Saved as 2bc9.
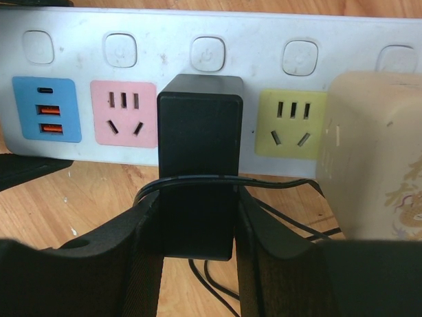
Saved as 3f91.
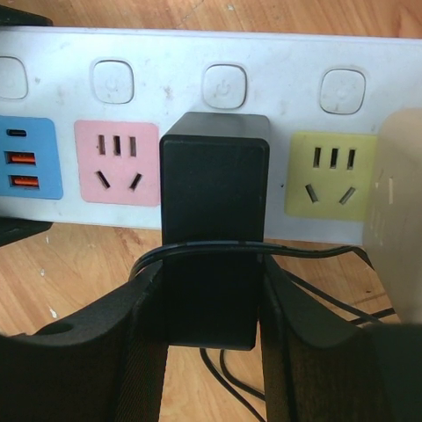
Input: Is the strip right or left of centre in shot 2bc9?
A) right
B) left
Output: A)
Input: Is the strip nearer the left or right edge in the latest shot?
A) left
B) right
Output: B)
